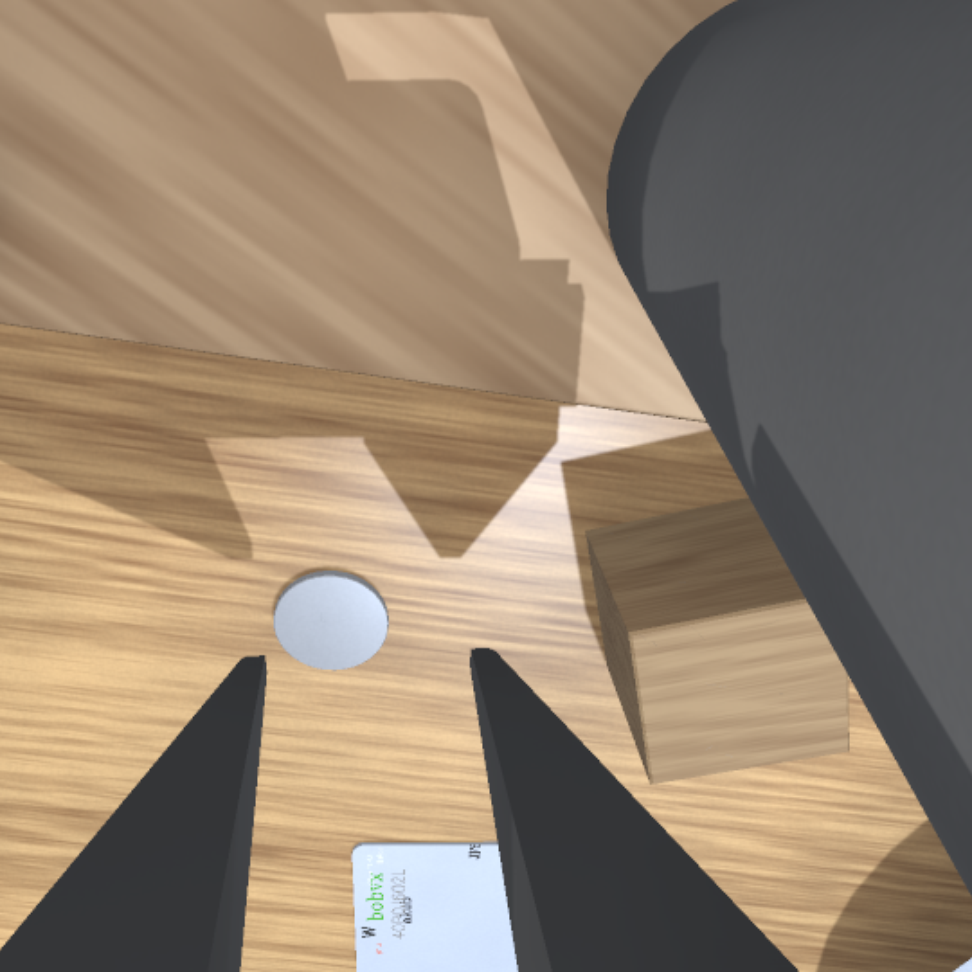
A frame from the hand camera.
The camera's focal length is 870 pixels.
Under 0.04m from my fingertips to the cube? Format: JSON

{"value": false}

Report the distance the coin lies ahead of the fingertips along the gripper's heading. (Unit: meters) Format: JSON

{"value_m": 0.019}

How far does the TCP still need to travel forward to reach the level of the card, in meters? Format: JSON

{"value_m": 0.018}

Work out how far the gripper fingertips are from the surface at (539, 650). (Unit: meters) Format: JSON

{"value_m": 0.041}

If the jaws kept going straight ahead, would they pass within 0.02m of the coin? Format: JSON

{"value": true}

